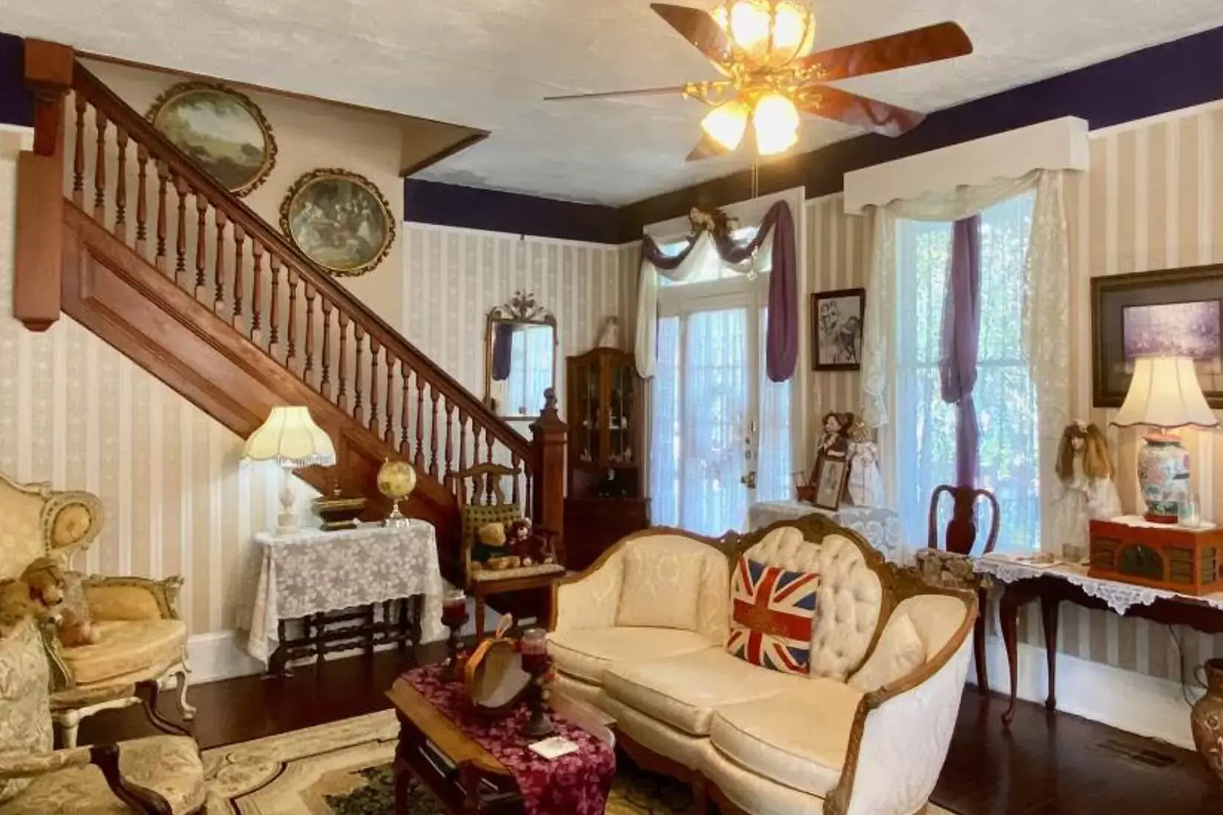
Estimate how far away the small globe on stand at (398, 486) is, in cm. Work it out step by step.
Endpoints: (396, 457), (396, 522)
True size: about 35.4 cm
Size in pixels = 522 - 457 = 65 px
Focal length: about 910 px
Distance from the camera = focal length * true size / size in pixels = 910 * 35.4 / 65 = 495.6 cm
